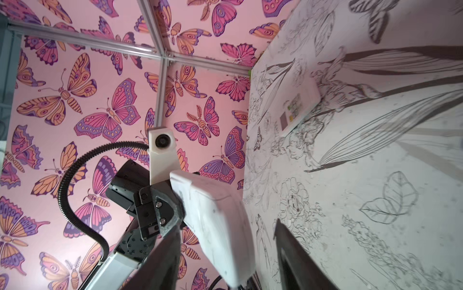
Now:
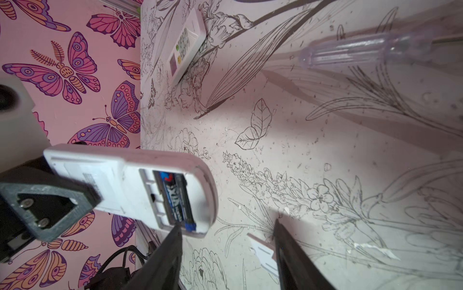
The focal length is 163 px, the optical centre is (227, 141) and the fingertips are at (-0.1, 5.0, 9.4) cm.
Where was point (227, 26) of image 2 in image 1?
[347, 93]
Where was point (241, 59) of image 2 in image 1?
[367, 126]
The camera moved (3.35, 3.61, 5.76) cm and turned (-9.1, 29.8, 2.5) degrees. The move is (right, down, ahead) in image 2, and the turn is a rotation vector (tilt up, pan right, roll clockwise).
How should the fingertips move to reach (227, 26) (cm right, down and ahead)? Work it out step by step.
Match in image 1: (347, 93)
Lens distortion: small, but non-square pixels can throw off triangulation
Depth by eye ≈ 23.0 cm
Right of the camera ≈ 0.1 cm
Down from the camera ≈ -15.1 cm
From the fingertips = (right, down, depth) − fingertips = (0.1, -15.1, 23.0) − (-0.1, 5.0, 9.4) = (0.2, -20.1, 13.6) cm
Would closing now pinch that exact spot? no
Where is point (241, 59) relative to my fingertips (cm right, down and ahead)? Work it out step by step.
Match in image 1: (367, 126)
Lens distortion: small, but non-square pixels can throw off triangulation
Depth by eye ≈ 20.9 cm
Right of the camera ≈ 1.9 cm
Down from the camera ≈ -9.7 cm
From the fingertips = (right, down, depth) − fingertips = (1.9, -9.7, 20.9) − (-0.1, 5.0, 9.4) = (2.0, -14.7, 11.5) cm
Would closing now pinch that exact spot? no
